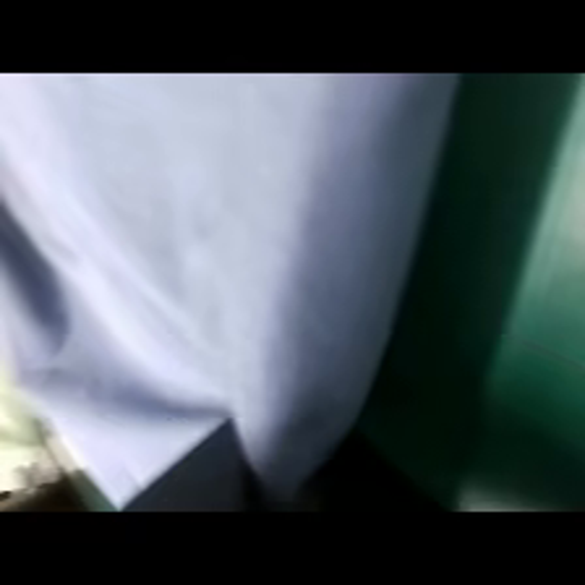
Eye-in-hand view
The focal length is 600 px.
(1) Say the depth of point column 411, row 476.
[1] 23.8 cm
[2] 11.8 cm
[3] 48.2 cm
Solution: 2
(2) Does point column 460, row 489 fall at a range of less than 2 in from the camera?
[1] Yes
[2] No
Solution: 2
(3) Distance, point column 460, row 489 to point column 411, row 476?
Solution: 1.1 cm
